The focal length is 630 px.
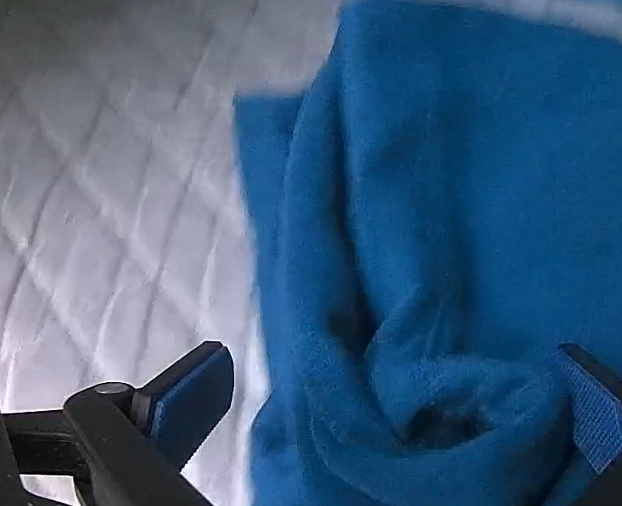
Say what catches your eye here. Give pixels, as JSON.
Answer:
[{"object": "sweatshirt", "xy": [440, 409]}]

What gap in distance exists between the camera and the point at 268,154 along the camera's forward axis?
0.941ft

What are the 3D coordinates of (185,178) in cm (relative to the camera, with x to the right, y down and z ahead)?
(-6.0, -3.5, 29.7)

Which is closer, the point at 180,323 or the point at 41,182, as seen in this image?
the point at 180,323

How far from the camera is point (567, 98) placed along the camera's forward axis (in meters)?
0.274

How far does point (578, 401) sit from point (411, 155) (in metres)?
0.138

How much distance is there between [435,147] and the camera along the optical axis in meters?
0.249

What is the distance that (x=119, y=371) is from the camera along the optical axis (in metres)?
0.232

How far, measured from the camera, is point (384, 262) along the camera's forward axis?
0.214 metres

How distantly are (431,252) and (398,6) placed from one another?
13.8 centimetres

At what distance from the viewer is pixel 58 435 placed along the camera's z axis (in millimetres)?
95

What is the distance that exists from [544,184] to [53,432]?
0.210 metres

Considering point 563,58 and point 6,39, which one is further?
point 6,39

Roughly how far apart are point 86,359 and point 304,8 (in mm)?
275

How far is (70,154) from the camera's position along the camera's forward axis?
11.69 inches

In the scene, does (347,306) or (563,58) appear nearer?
(347,306)

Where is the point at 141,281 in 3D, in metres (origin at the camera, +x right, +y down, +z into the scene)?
(-0.071, 0.012, 0.259)

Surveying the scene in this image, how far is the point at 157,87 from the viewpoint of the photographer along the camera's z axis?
0.335 meters
